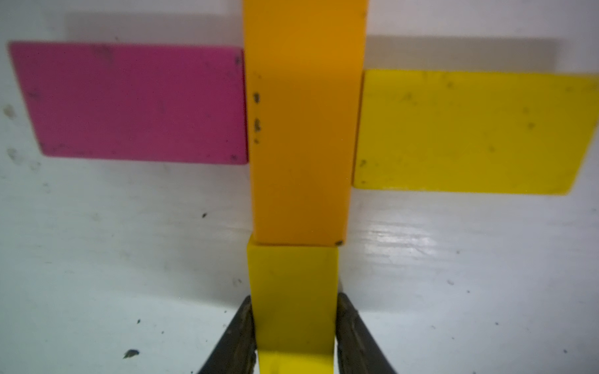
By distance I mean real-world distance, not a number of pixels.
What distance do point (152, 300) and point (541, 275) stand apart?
0.161m

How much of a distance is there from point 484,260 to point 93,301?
0.548 feet

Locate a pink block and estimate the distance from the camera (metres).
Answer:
[134,103], 0.058 metres

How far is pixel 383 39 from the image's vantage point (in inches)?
2.49

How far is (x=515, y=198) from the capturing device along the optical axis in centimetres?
7.8

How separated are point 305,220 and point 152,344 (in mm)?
105

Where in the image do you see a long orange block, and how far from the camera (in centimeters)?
[303, 121], 5.8 centimeters

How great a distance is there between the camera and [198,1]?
6.1 cm

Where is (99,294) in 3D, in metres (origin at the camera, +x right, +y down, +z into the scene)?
(-0.089, 0.045, 0.100)

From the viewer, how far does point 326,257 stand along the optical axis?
0.239 ft

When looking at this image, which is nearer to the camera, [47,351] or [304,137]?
[304,137]

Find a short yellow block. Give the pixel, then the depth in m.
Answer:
(294, 293), 0.078 m

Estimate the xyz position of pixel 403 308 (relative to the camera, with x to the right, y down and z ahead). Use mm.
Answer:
(45, 48, 97)

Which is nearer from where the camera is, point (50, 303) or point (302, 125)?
point (302, 125)

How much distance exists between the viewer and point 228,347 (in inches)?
2.67

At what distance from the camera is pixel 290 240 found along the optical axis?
0.071 meters

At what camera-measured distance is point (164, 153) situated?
0.063 metres

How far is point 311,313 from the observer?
0.266 ft

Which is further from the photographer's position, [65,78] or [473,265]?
[473,265]

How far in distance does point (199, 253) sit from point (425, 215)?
8.8 cm
